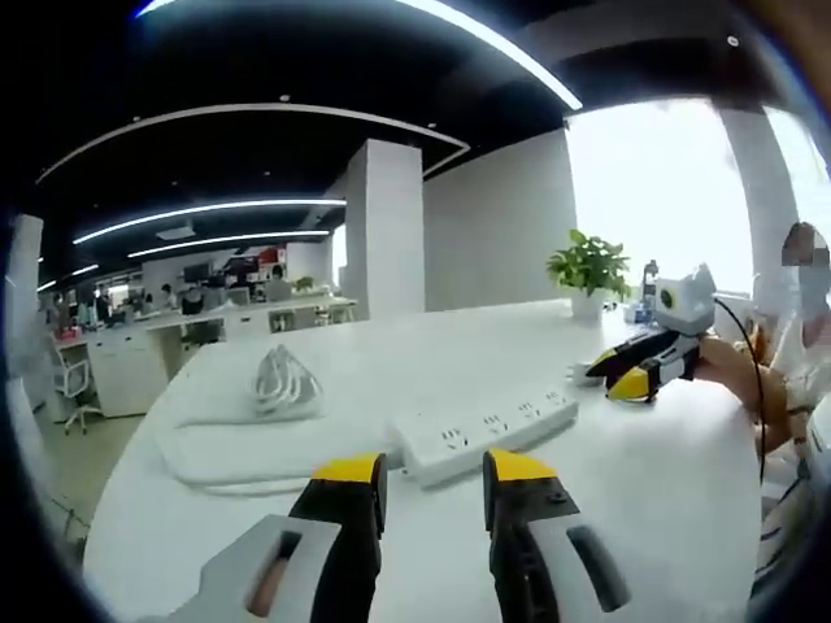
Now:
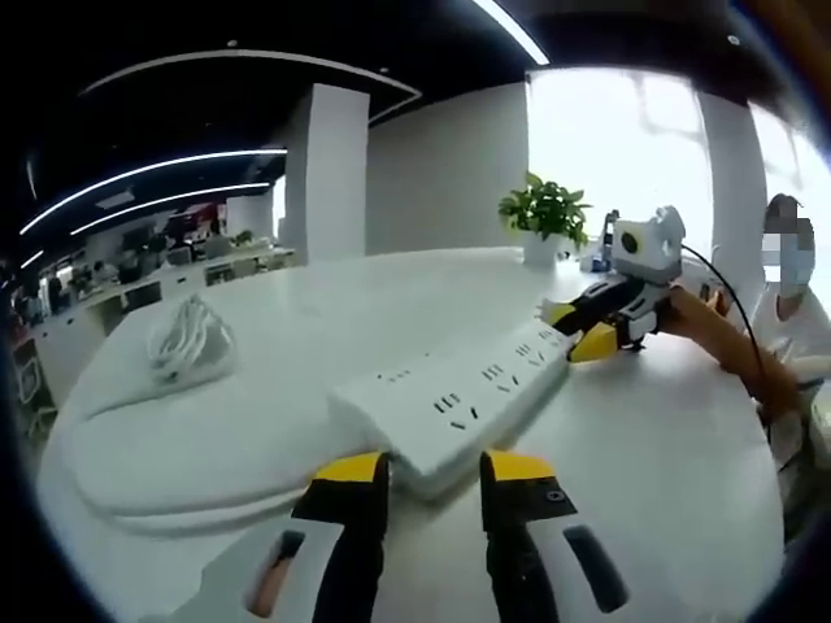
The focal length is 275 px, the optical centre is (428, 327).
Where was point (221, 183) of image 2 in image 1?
[281, 228]
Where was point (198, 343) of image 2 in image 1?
[294, 390]
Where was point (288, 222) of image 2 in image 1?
[349, 272]
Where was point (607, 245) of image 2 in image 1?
[647, 296]
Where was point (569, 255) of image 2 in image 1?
[616, 305]
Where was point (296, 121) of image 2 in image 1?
[352, 174]
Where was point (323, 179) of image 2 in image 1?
[382, 233]
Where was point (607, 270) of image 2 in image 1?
[647, 321]
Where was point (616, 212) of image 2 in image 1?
[654, 262]
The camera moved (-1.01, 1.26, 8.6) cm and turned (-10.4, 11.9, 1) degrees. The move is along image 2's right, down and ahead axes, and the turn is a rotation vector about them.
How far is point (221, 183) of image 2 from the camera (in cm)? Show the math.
Same point in image 1: (281, 228)
Lens distortion: too large to triangulate
Estimated depth ≈ 326.8 cm
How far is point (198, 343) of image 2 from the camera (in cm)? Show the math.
Same point in image 1: (294, 390)
Lens distortion: too large to triangulate
Estimated depth ≈ 20.0 cm
